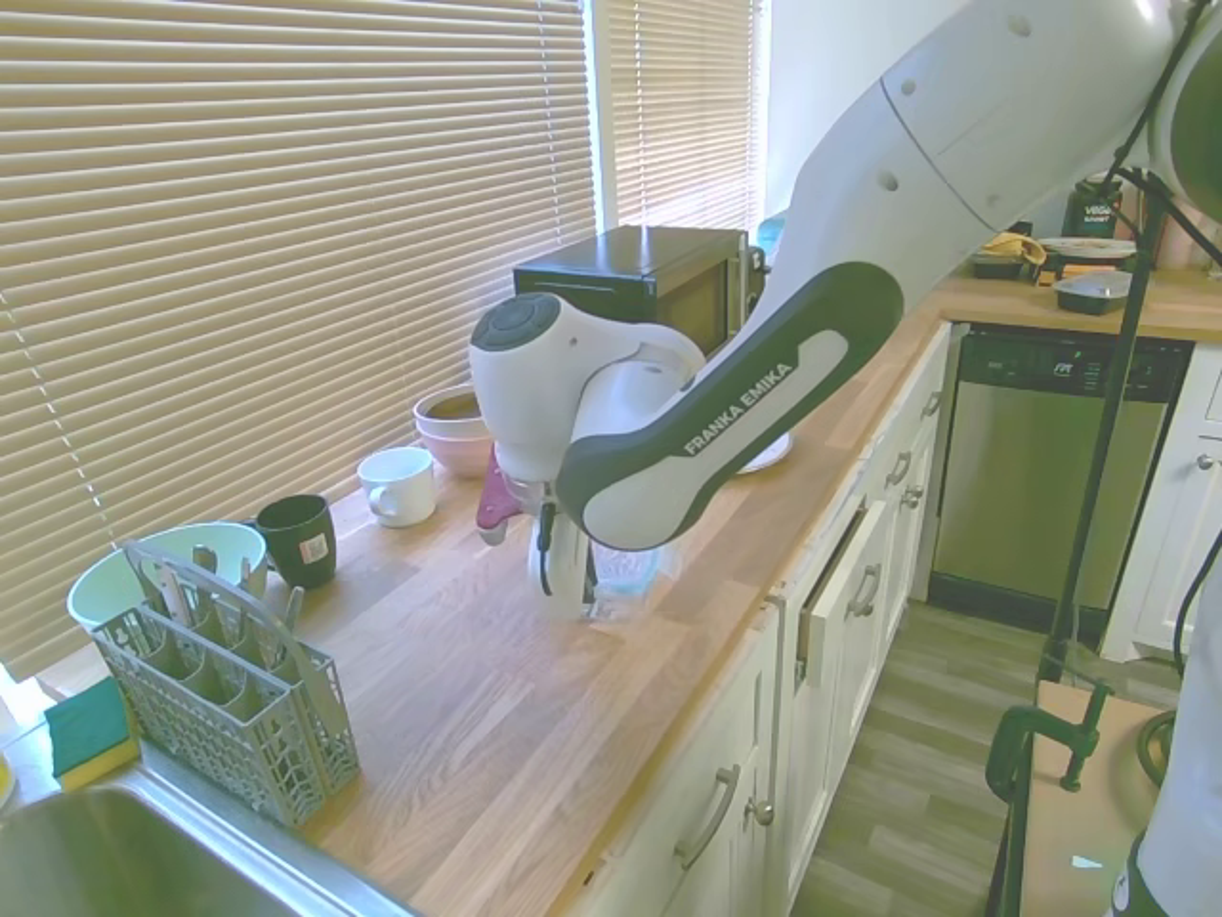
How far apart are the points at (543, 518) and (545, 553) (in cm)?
3.3
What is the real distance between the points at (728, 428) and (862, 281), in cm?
11.1
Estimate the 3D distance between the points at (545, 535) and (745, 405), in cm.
23.2
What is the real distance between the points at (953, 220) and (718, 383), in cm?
14.7
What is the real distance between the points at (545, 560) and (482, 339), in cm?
18.2
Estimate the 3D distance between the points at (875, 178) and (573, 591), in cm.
38.6
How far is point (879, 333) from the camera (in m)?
0.407
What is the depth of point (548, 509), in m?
0.619
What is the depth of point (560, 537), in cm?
61.9
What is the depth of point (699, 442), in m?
0.451
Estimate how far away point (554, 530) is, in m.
0.625
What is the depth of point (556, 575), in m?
0.607
